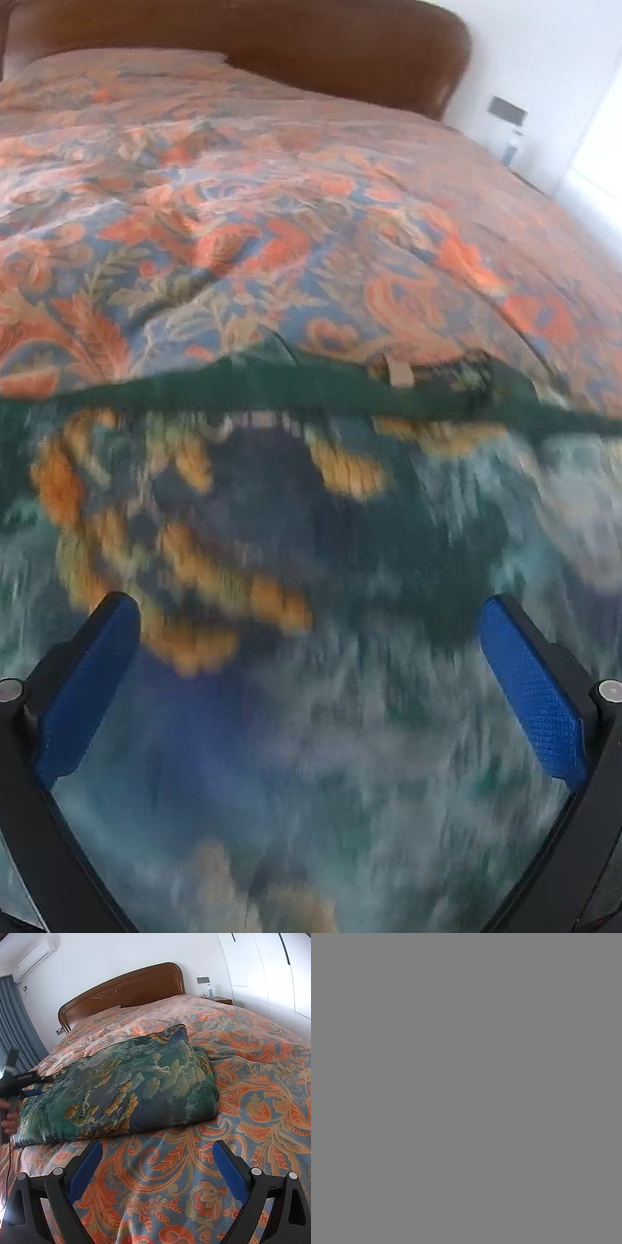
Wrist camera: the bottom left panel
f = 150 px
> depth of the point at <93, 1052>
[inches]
About 23.3 inches from the camera.
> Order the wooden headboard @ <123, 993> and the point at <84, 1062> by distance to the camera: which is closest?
Looks like the point at <84, 1062>.
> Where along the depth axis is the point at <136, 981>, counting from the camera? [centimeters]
It's about 144.1 centimeters away.
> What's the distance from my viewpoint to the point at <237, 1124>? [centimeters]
Roughly 15.4 centimeters from the viewpoint.
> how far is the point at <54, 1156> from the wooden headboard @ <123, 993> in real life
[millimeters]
About 1861 millimeters.
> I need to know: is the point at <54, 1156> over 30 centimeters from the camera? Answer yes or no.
no
